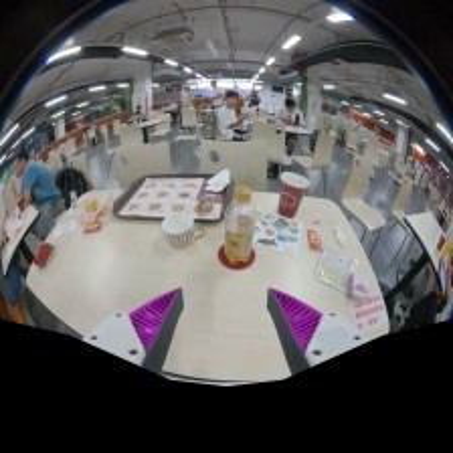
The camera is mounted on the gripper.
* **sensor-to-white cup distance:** 0.42 m
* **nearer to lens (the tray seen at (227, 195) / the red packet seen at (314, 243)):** The red packet
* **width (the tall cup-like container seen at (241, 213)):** 0.05 m
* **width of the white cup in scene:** 0.09 m
